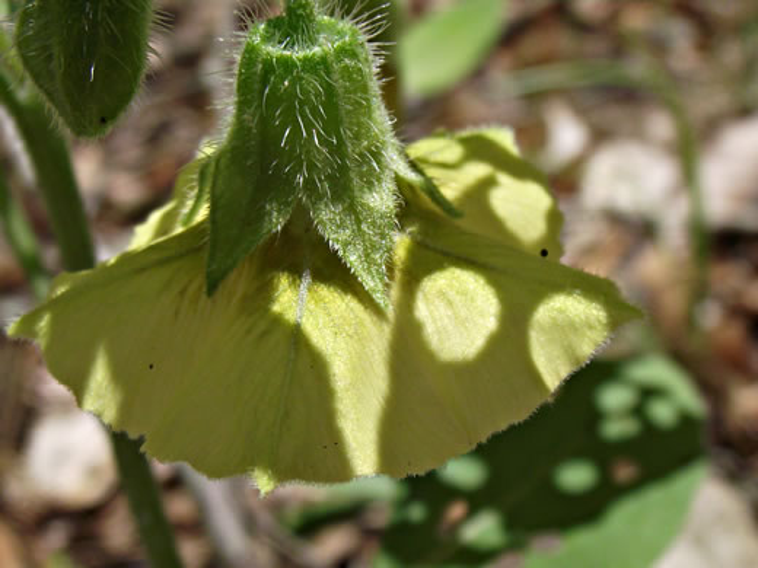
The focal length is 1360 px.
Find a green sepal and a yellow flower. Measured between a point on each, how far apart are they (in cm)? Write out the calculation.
Green sepal: at (306, 152), depth ≈ 4.4 cm
Yellow flower: at (330, 334), depth ≈ 4.4 cm
Difference across the image ≈ 0.6 cm
Depth difference = 4.4 - 4.4 = 0.0 cm
Straight-line distance = √(difference across the image² + depth difference²) = √(0.6² + 0.0²) = 0.6 cm
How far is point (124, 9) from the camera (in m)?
0.044
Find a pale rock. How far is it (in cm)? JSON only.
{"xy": [637, 187], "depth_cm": 9.2}
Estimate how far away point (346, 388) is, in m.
0.043
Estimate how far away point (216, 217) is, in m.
0.043
